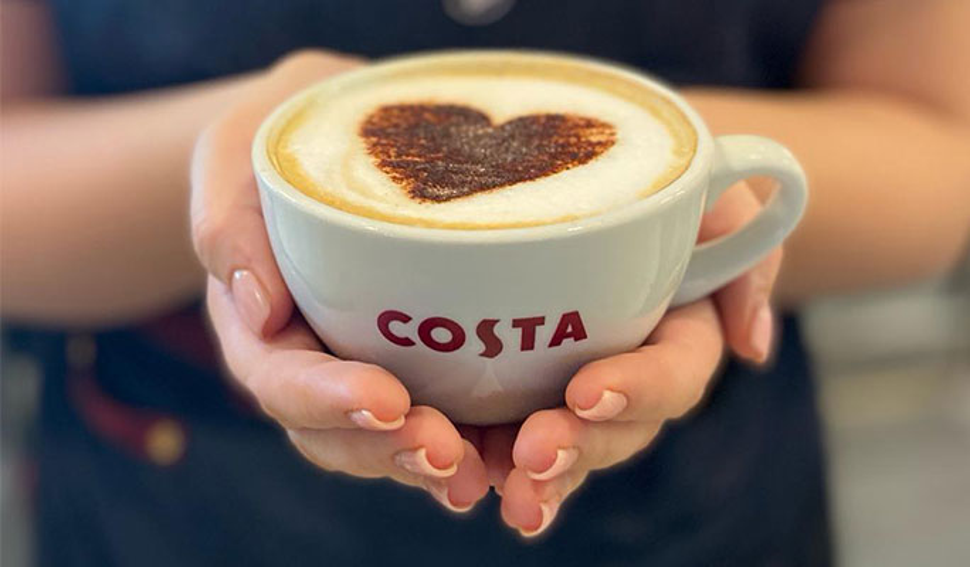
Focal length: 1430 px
| 3D distance between the cup rim at (485,237) and the white ceramic cup at (516,277) (centimetres) | 1.3 |
| the coffee cup at (504,217) span across (centimetres) | 9.2 |
| the white ceramic cup at (516,277) overall length (centimetres) | 12.2 |
